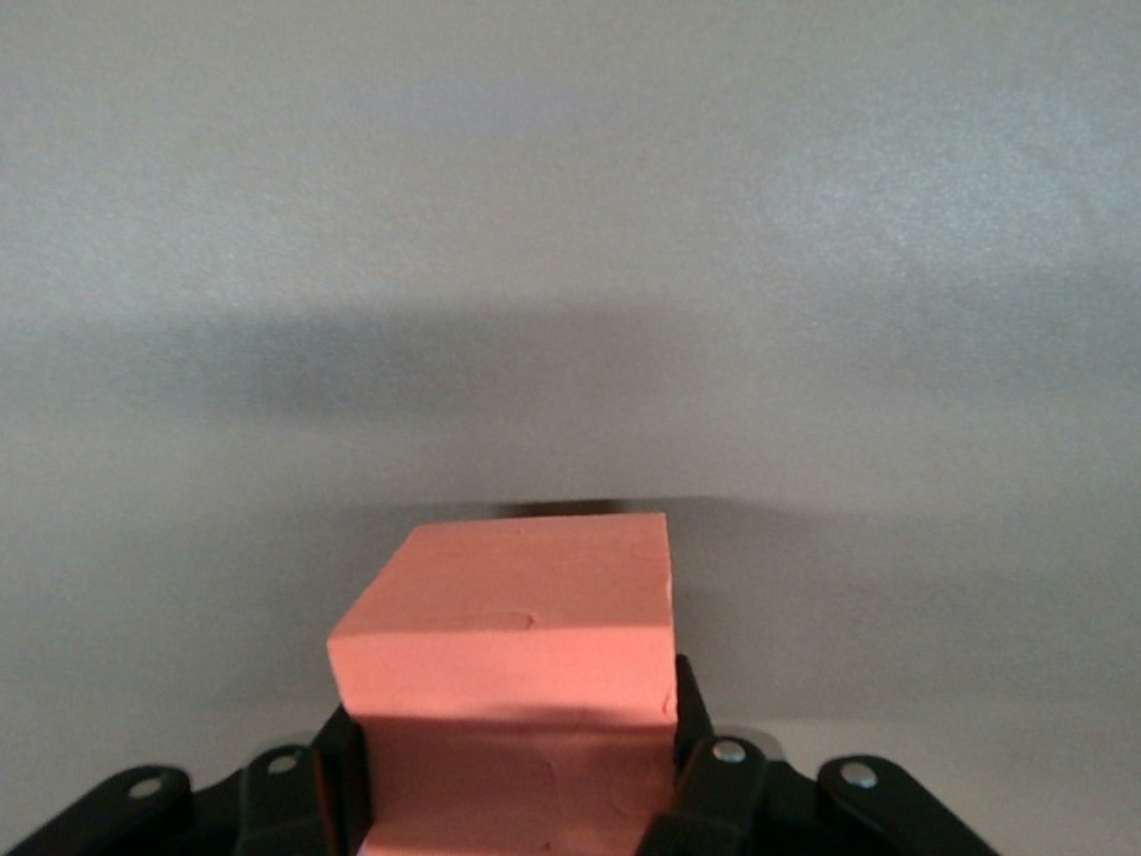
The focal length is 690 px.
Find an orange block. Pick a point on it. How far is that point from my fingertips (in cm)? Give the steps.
Where the fingertips would meet: at (529, 682), depth ≈ 16.4 cm
Orange block: at (501, 658), depth ≈ 12.0 cm
Ahead = object depth − fingertip depth = 12.0 − 16.4 = -4.4 cm
Right of the fingertips ≈ -0.2 cm
Down from the fingertips ≈ -2.0 cm
Total distance = √(ahead² + right² + down²) = √((-4.4)² + (-0.2)² + (-2.0)²) = 4.8 cm
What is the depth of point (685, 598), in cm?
19.6
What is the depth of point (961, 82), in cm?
16.2
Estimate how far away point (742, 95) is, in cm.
16.8
